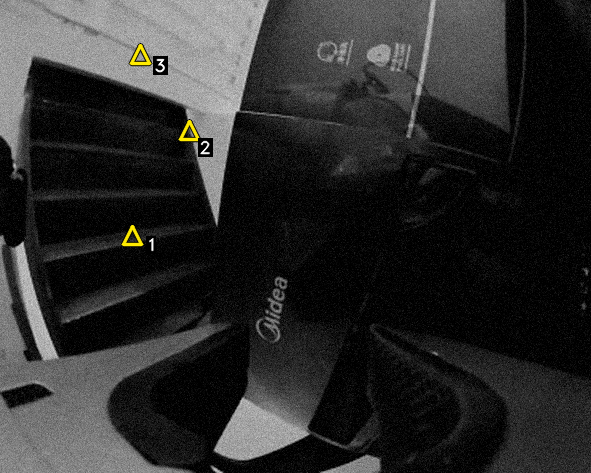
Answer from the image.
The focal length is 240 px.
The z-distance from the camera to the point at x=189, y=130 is 1.96 m.
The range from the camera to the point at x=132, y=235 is 1.37 m.
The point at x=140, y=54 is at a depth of 1.29 m.
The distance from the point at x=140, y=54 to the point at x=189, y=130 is 0.78 m.
